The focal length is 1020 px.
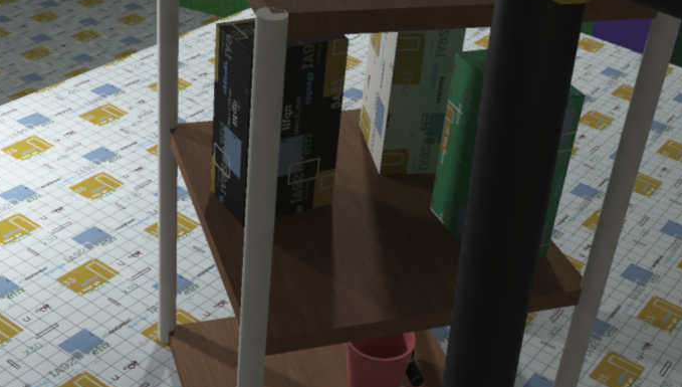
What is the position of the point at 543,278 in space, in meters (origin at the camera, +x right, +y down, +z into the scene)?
(0.179, 0.075, 0.897)

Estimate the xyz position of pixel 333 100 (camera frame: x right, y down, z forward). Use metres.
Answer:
(-0.006, -0.083, 0.902)

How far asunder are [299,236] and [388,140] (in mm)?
147

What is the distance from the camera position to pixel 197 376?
1.147m

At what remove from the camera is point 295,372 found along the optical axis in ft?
3.827

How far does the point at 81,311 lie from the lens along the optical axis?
1.249m

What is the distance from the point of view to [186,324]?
48.01 inches

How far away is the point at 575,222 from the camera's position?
59.60 inches

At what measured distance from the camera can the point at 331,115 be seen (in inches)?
35.83

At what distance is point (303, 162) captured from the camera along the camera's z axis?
0.921m

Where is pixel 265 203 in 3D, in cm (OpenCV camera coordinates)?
(-5.3, 0.7, 71.4)

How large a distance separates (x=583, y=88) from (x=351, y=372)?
0.995 meters

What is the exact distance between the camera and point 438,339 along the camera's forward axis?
1263mm

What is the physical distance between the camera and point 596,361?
1254mm

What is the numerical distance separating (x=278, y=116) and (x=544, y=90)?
0.836ft

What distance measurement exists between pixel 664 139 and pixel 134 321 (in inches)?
39.31
